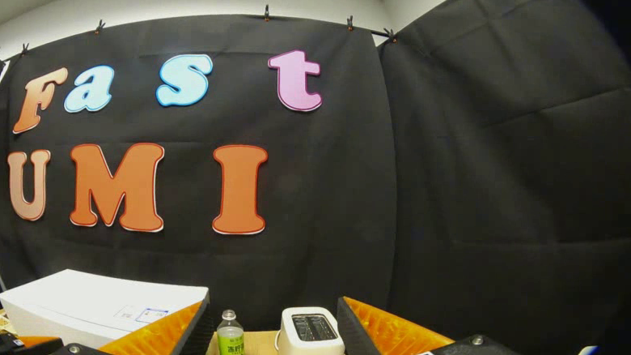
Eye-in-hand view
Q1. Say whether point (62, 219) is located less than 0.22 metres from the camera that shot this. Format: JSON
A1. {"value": false}

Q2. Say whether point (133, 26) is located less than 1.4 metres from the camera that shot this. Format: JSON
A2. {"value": true}

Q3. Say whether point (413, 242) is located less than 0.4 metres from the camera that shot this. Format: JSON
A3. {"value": false}

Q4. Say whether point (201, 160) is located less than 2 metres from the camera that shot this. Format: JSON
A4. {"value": true}

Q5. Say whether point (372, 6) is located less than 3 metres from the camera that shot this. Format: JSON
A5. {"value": true}

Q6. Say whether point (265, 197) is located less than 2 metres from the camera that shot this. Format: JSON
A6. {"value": true}

